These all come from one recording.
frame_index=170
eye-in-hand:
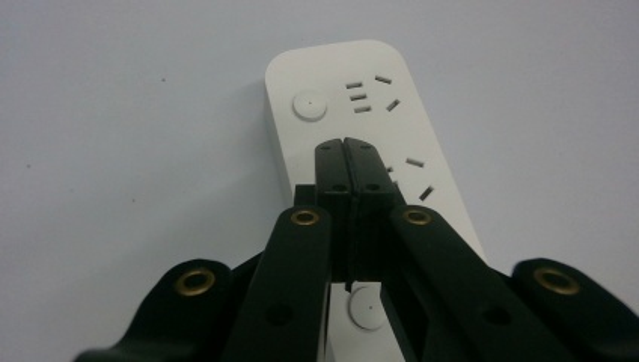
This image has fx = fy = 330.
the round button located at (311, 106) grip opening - 0.6in.
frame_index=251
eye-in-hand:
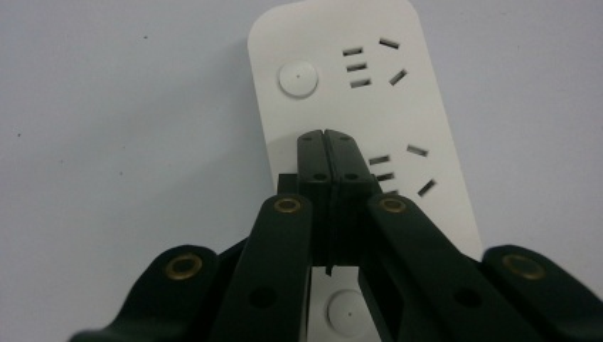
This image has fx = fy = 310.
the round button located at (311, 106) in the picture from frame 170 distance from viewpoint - 5.6in.
